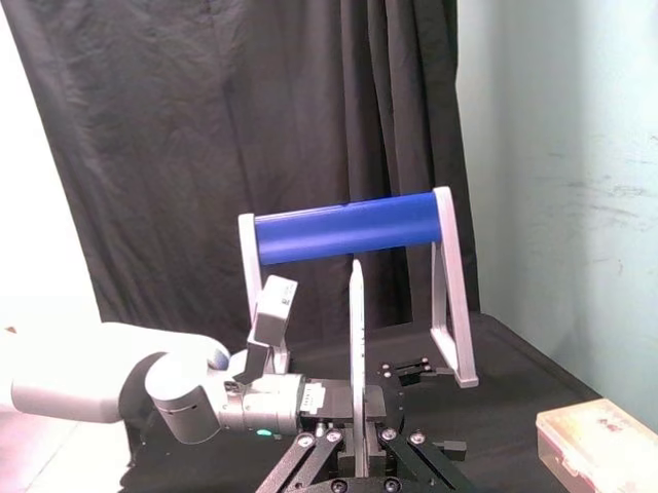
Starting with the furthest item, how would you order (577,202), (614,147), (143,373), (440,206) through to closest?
(577,202) → (614,147) → (440,206) → (143,373)

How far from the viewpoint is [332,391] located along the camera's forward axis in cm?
39.1

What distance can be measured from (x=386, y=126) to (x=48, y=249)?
1.332 m

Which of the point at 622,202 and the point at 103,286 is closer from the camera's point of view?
the point at 622,202

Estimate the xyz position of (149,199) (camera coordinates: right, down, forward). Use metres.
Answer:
(-0.626, -0.182, 1.375)

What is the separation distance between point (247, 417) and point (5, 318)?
5.850 ft

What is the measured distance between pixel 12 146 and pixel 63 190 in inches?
9.50

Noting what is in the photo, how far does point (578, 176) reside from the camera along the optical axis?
862 millimetres

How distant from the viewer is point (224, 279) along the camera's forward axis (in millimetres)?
1392

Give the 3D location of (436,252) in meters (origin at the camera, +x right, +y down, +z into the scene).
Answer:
(0.156, -0.001, 0.610)

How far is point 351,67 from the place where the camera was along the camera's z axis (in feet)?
3.288

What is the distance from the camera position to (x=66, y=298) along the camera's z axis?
60.55 inches

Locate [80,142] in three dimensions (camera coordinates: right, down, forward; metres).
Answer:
(-0.870, -0.383, 1.384)

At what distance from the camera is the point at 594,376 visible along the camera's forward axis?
3.041 feet

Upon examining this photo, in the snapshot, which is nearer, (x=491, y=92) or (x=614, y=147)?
(x=614, y=147)

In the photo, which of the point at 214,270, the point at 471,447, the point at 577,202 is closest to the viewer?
the point at 471,447

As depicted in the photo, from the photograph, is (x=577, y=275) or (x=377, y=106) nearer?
(x=577, y=275)

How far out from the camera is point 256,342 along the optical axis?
1.056 ft

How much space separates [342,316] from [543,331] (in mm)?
557

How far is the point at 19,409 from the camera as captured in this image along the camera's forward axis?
16.09 inches

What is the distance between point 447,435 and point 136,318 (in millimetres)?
1343

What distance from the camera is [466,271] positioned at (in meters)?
0.941

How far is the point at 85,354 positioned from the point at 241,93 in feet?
3.242
